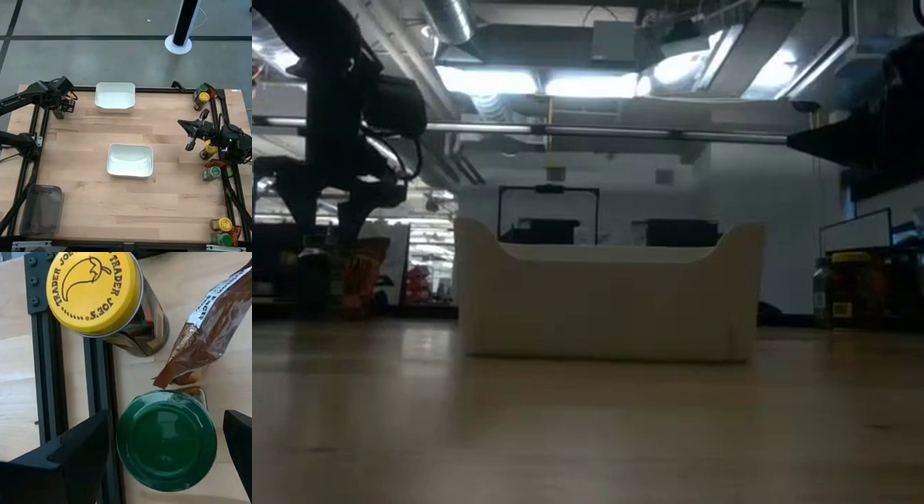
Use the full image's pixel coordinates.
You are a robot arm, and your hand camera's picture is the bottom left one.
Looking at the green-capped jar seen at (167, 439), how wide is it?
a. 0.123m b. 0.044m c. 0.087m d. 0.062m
b

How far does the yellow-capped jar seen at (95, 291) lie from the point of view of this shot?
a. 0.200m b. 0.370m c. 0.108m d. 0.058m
c

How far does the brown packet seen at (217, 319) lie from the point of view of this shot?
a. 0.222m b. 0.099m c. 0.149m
b

